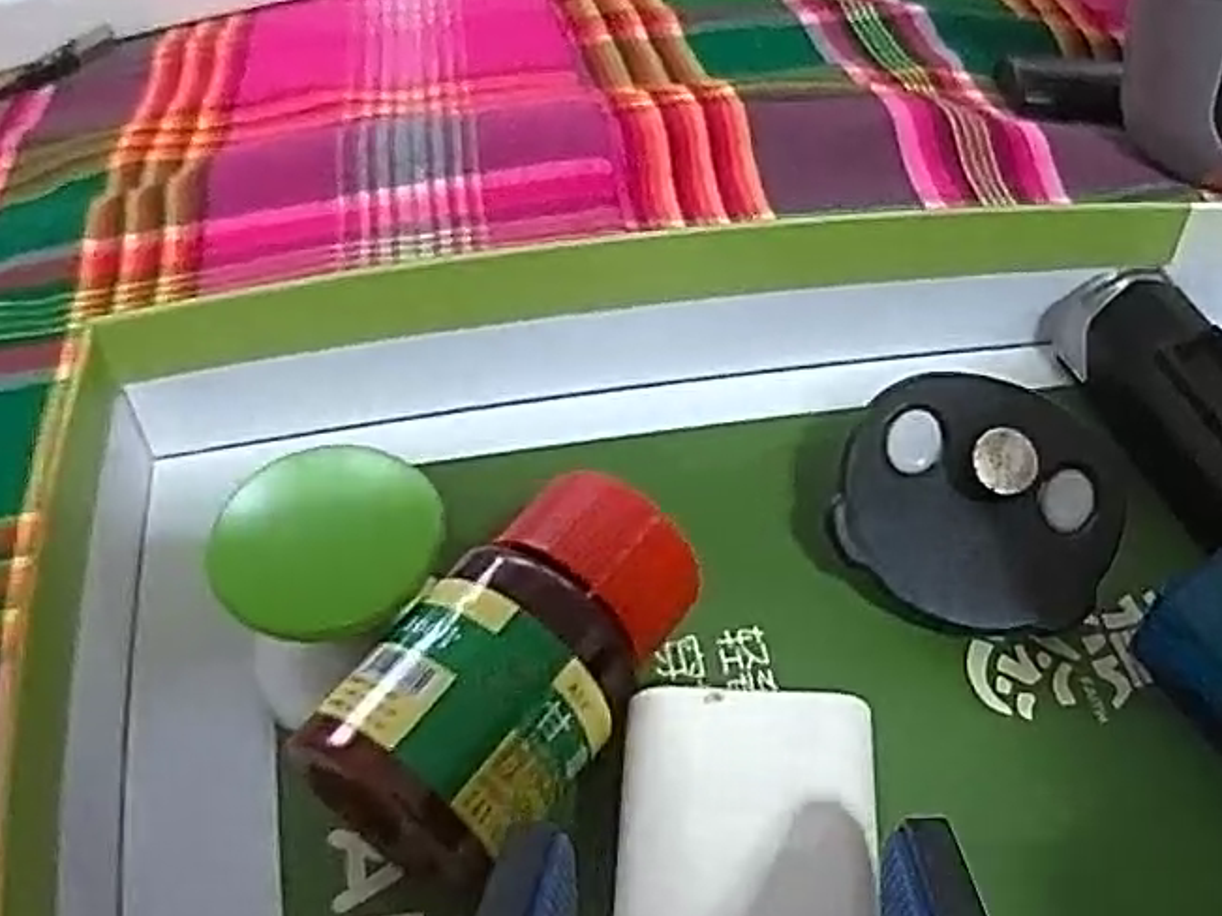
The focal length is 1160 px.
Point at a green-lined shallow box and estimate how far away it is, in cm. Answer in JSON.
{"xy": [122, 597], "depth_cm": 17.0}
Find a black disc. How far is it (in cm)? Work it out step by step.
Position in the image: (980, 503)
Edges: (839, 476), (1121, 538)
Apparent span = sqrt((1121 - 839)^2 + (538 - 476)^2) = 289 px
Real span: about 4.6 cm
Depth = focal length * real span / apparent span = 1160 * 4.6 / 289 = 18.5 cm
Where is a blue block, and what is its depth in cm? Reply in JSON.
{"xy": [1221, 644], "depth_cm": 16.5}
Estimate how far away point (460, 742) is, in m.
0.132
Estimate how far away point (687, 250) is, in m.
0.189
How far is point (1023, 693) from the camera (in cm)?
17.5
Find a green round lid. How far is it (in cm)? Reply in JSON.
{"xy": [323, 541], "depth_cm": 14.8}
